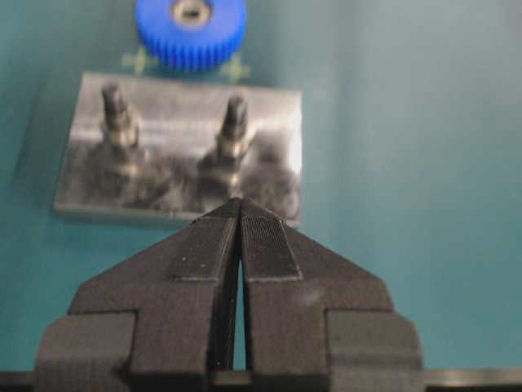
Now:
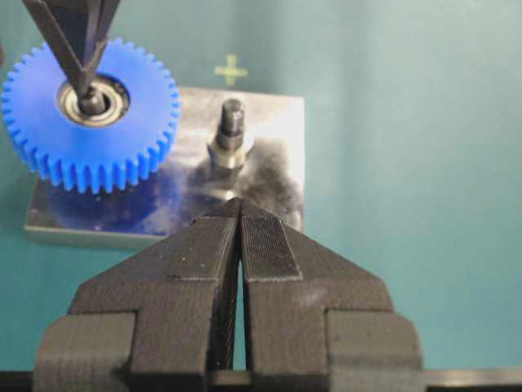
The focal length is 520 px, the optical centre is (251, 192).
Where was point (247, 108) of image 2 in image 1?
[250, 101]
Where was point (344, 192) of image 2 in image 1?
[336, 178]
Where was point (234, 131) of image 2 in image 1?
[238, 122]
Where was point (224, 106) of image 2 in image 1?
[230, 101]
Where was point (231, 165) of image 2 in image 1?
[235, 152]
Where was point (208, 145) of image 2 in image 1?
[215, 135]
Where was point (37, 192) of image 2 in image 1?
[65, 173]
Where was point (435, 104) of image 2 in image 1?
[421, 100]
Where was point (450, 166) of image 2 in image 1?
[432, 156]
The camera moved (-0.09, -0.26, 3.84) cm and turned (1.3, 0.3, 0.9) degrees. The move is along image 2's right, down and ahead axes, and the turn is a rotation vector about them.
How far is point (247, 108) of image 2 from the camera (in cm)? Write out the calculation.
Same point in image 1: (250, 101)
Lens distortion: small
Without the rotation = (250, 101) rotated by (-1.3, -0.3, -0.9) degrees = (246, 113)
Shift in y = 113 - 108 = 5 px, too small to triangulate
Depth by eye ≈ 31.5 cm
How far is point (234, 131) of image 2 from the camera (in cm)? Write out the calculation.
Same point in image 1: (238, 122)
Lens distortion: small
Without the rotation = (238, 122) rotated by (-1.3, -0.3, -0.9) degrees = (234, 134)
Shift in y = 134 - 131 = 3 px, too small to triangulate
Depth by eye ≈ 25.5 cm
